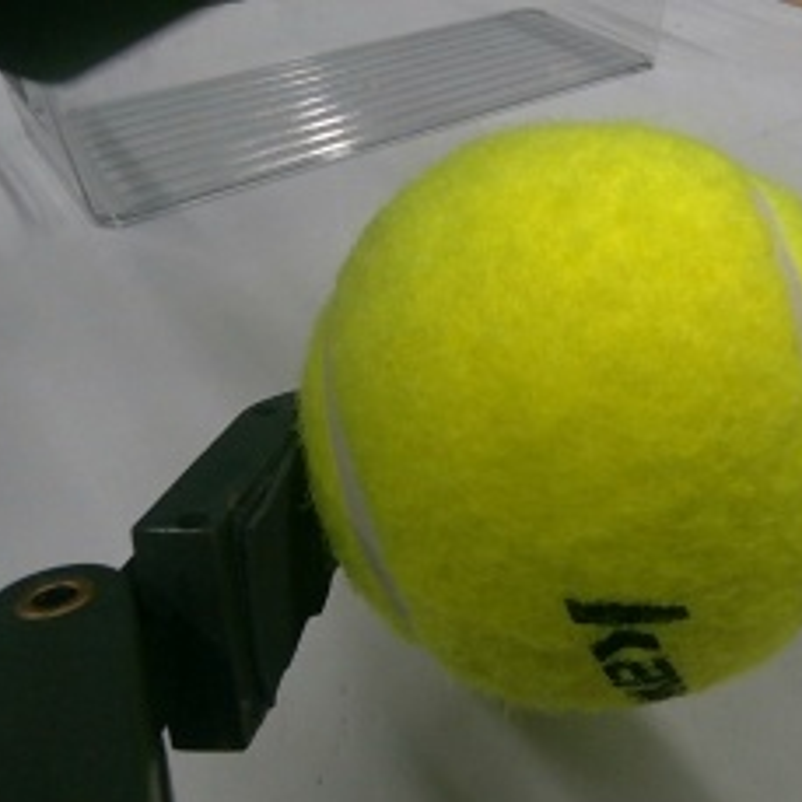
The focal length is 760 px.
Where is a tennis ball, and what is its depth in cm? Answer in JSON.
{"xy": [597, 401], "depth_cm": 5.0}
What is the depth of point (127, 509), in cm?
15.5
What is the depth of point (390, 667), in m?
0.133
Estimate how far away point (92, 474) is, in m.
0.162
